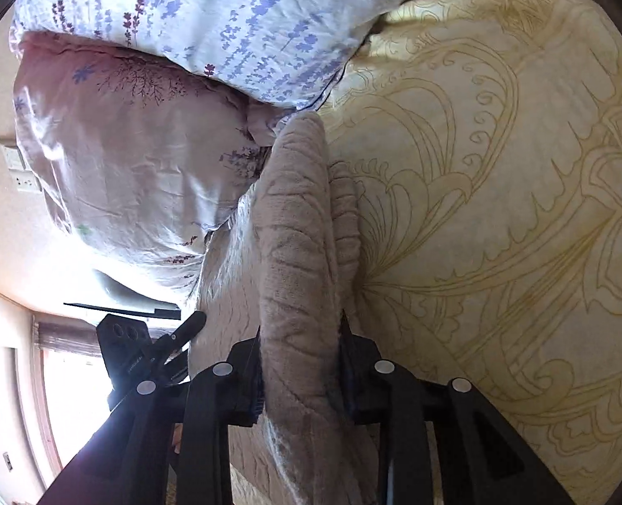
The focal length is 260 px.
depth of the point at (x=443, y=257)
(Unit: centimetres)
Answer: 11.5 centimetres
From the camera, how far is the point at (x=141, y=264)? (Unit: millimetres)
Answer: 304 millimetres
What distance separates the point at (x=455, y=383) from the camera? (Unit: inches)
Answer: 2.8 inches
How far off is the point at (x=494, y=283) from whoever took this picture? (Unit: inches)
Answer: 3.7 inches
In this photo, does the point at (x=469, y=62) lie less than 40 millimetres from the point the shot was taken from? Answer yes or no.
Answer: no
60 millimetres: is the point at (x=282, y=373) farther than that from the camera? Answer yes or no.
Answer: yes
